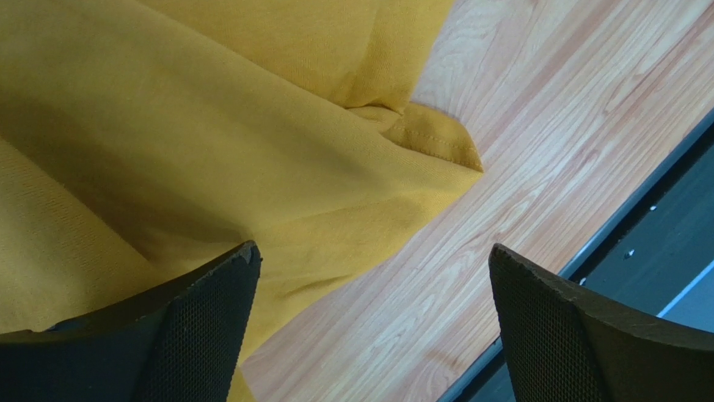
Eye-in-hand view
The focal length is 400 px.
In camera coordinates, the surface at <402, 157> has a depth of 0.15 m.
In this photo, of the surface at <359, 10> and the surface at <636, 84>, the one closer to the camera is the surface at <359, 10>.
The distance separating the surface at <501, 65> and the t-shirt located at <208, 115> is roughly 0.13 m.
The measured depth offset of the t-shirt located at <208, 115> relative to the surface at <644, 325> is 0.07 m.
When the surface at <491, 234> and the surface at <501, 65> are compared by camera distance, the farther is the surface at <491, 234>.
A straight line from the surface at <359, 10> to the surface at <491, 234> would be 0.15 m long.
